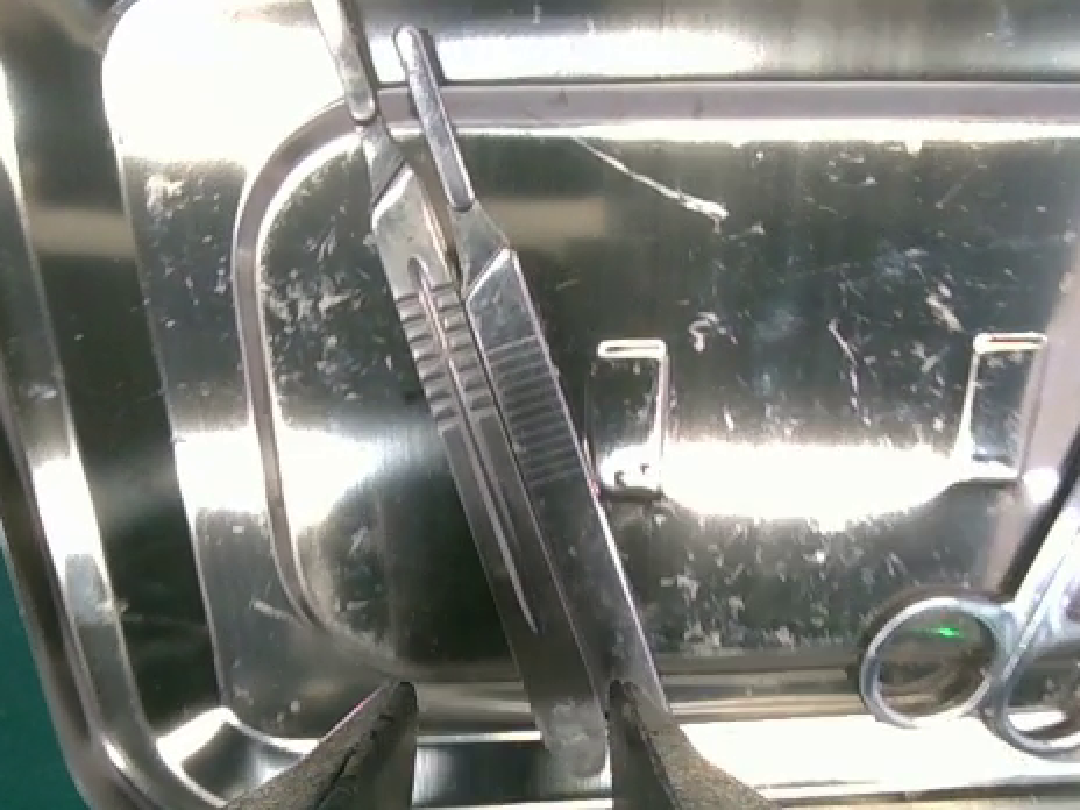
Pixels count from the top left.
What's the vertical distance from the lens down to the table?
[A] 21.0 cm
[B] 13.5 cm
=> [B] 13.5 cm
